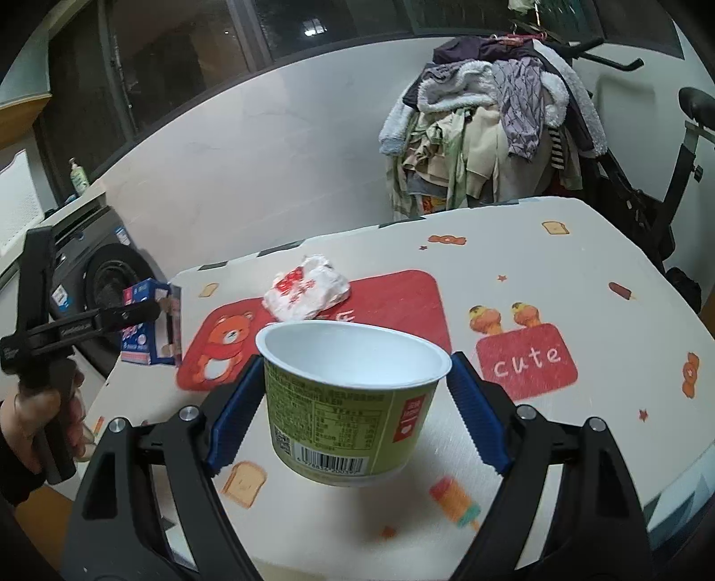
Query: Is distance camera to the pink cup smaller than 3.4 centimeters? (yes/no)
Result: I can't see the pink cup here.
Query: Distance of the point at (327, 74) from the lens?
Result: Around 84.6 centimeters
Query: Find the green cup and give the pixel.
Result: (353, 402)
